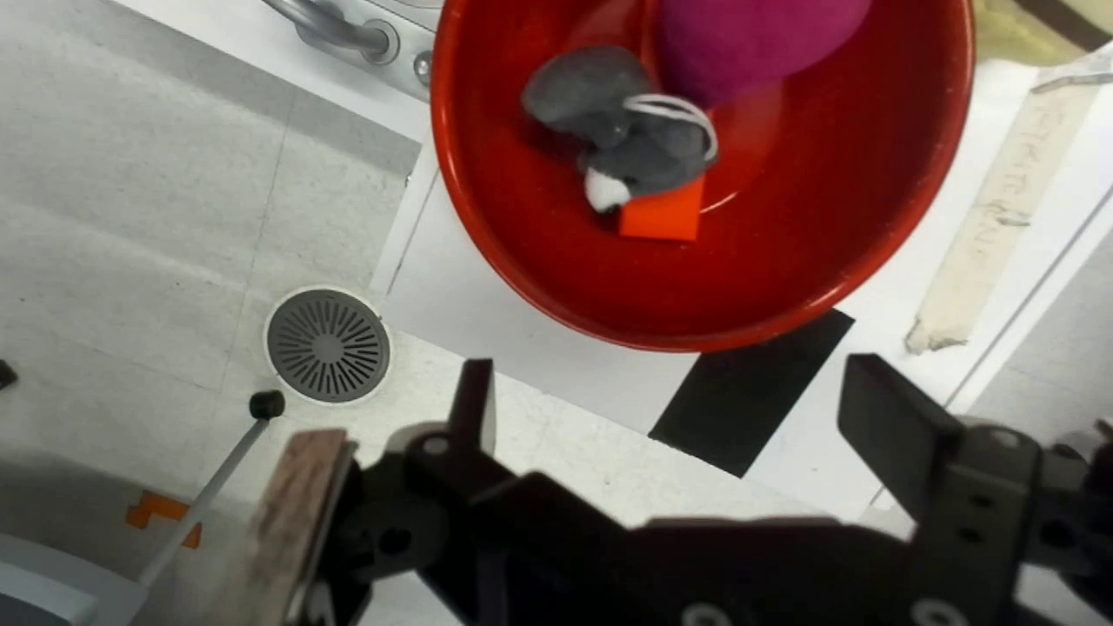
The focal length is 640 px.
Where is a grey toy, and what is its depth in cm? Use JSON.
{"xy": [589, 96], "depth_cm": 20.3}
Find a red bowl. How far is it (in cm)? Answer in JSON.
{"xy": [840, 137], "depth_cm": 22.3}
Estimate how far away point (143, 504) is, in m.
1.373
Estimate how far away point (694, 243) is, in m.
0.248
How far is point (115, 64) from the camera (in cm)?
106.9
